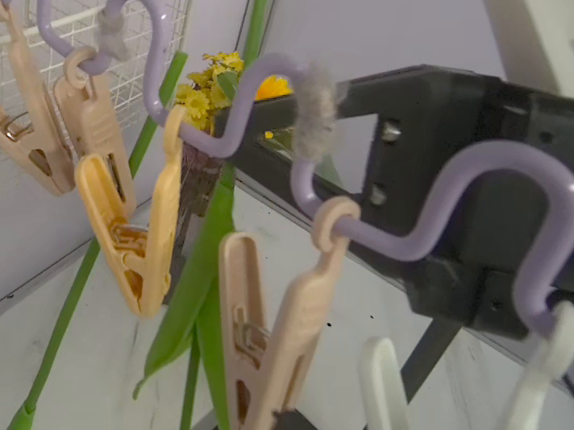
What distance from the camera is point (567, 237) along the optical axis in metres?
0.14

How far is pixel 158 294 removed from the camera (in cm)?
19.2

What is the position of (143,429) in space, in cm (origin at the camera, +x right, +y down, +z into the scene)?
(-13.6, 18.7, 51.9)

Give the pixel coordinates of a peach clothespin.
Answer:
(255, 330)

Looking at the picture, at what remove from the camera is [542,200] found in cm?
17.1

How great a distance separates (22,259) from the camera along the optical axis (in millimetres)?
565

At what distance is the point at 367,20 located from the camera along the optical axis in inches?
28.64

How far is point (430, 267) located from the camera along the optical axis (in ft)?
0.59

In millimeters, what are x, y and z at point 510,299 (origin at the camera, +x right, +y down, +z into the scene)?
(56, 19, 176)

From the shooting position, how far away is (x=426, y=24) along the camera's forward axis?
27.70 inches

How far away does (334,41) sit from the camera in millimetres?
760
